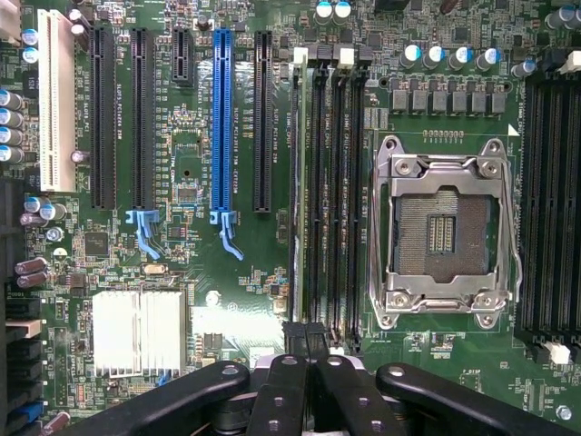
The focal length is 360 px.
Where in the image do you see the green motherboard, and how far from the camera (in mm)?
(185,173), 187 mm

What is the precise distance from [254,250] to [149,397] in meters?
0.110

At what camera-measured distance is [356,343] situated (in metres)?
0.187

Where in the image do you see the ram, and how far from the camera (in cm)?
[298,182], 18.7 cm

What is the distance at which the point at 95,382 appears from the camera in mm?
191

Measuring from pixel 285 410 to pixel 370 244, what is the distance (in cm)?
12.3

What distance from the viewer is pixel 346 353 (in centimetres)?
18.3

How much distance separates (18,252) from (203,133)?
0.112m

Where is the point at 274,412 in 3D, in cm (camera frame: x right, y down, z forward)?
(-0.3, 4.2, 7.9)

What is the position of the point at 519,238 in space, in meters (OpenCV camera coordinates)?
(0.126, 0.009, 0.194)

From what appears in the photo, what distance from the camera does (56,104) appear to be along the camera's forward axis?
171mm

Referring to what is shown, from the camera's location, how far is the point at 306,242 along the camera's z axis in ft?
0.618

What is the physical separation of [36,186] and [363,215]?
6.69 inches

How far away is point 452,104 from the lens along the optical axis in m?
0.187

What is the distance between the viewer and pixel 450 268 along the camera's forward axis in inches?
7.52

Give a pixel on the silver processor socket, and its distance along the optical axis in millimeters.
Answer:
(444, 232), 190 millimeters

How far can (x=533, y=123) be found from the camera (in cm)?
18.8
